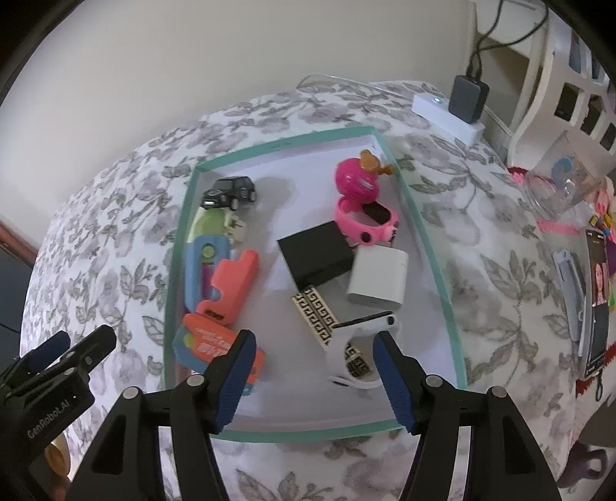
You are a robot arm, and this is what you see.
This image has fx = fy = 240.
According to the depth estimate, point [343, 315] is one hundred eighty-five millimetres from the camera.
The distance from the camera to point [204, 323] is one hundred sixty-two millimetres.
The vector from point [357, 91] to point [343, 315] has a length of three hundred ninety-six millimetres.
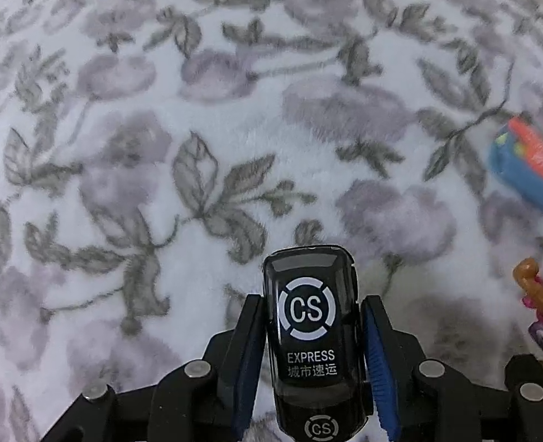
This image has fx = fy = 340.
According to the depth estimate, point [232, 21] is two hundred nineteen millimetres from the camera.
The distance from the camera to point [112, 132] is one hundred ninety-three millimetres.
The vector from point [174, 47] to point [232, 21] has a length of forty-six millimetres.
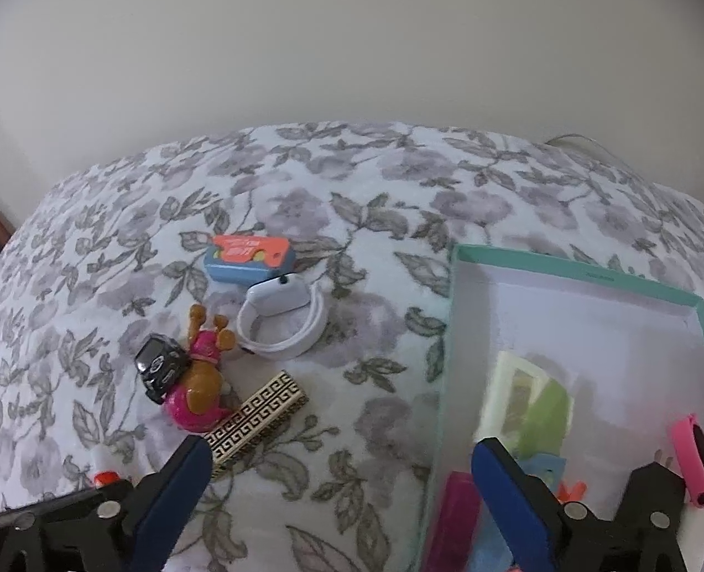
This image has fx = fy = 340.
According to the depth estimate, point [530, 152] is three hundred thirty-four millimetres from the camera.
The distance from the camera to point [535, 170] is three hundred eleven millimetres.
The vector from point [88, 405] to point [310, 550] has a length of two hundred ten millimetres.
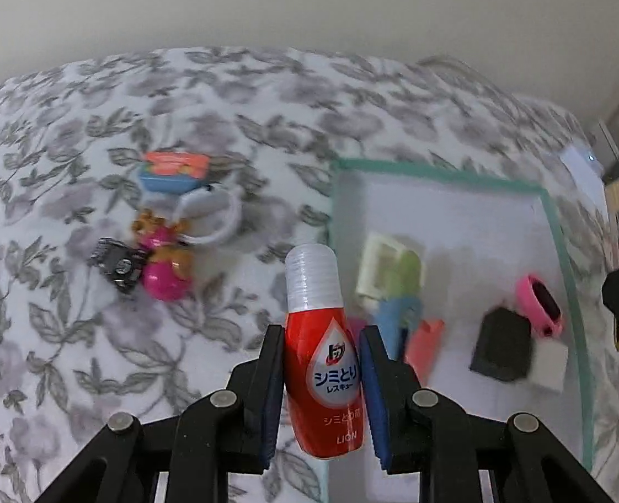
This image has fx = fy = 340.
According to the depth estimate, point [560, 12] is three hundred two millimetres from the camera.
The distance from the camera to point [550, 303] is two hundred forty-two millimetres.
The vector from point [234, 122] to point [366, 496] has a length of three hundred seventy-one millimetres.
